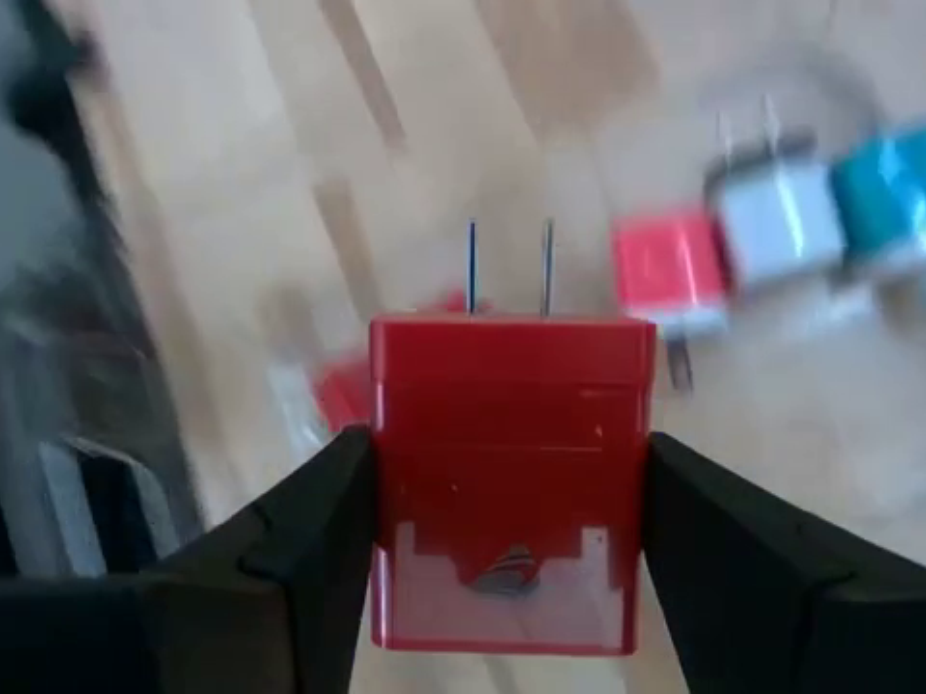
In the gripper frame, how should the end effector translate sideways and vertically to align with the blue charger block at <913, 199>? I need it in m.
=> The in-plane displacement from the gripper axis to the blue charger block at <913, 199> amounts to 0.108 metres to the right and 0.036 metres up.
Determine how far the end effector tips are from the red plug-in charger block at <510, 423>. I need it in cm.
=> Something like 1.4 centimetres.
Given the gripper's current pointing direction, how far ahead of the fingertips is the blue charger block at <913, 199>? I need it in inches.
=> 2.6 inches.
